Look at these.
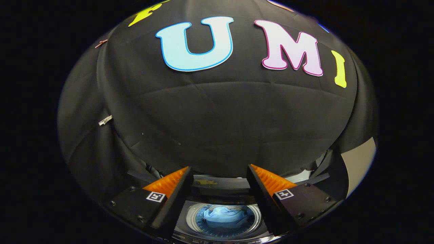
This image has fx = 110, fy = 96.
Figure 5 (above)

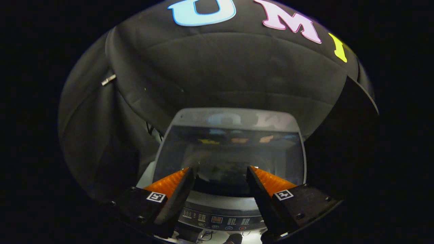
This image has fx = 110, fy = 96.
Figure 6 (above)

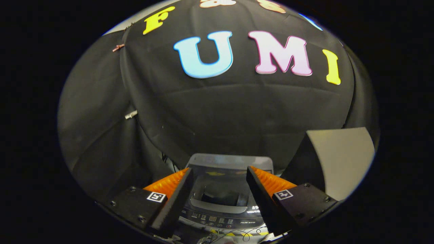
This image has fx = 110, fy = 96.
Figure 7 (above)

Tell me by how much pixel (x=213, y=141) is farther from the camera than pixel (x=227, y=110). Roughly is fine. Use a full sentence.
The range offset of pixel (x=213, y=141) beyond pixel (x=227, y=110) is 16 centimeters.
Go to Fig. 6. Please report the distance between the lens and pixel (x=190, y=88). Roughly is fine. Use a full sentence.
Pixel (x=190, y=88) sits 55 centimeters from the camera.
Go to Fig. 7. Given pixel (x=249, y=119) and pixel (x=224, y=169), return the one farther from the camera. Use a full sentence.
Given pixel (x=249, y=119) and pixel (x=224, y=169), the farther one from the lens is pixel (x=249, y=119).
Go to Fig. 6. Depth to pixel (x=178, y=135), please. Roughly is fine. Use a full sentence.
The scene depth at pixel (x=178, y=135) is 32 centimeters.
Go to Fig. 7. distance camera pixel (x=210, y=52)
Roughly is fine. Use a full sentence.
The scene depth at pixel (x=210, y=52) is 45 centimeters.
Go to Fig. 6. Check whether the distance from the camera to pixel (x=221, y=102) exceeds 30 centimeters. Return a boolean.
true
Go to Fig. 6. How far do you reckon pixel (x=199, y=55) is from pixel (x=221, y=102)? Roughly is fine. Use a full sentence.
The direct distance between pixel (x=199, y=55) and pixel (x=221, y=102) works out to 32 centimeters.
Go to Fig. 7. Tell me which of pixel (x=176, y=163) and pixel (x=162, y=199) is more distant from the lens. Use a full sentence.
In terms of distance to the camera, between pixel (x=176, y=163) and pixel (x=162, y=199) the larger belongs to pixel (x=176, y=163).
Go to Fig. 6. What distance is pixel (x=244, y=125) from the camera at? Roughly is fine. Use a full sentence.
Pixel (x=244, y=125) sits 27 centimeters from the camera.
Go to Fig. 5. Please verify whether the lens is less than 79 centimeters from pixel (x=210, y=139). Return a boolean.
true
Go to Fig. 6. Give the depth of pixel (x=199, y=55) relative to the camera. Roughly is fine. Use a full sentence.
The distance from the camera to pixel (x=199, y=55) is 40 centimeters.
